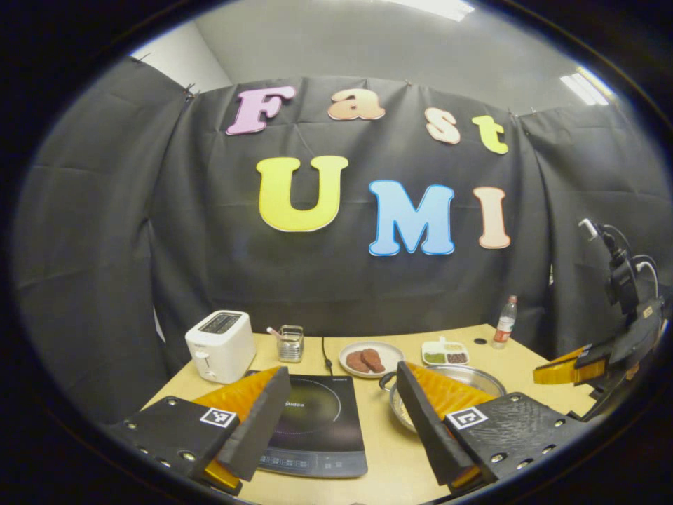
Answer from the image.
Input: Estimate the camera's range to the point at (245, 203). In cm, please. Digits only.
Output: 80.7
Input: Not the pixel distance, the real one: how far is the point at (504, 266) from the point at (245, 203)? In cm, please. Digits only.
Output: 121.2
Input: Looking at this photo, what's the depth of the point at (160, 236)? In cm, please. Digits only.
Output: 76.8
Input: Less than 100 cm from the camera: is that where the point at (321, 204) is? (yes/no)
Output: yes
Input: Tell me the distance from the viewpoint to the point at (341, 284). In cm, please. Digits only.
Output: 86.1
Input: What's the distance from my viewpoint to the point at (252, 181)? In cm, please. Digits only.
Output: 80.3
Input: What distance separates the point at (504, 266) from the camera? In cm, please. Digits only.
Output: 87.2
Input: Estimate how far from the lens the point at (463, 312) is. In cm, please. Digits only.
Output: 88.3
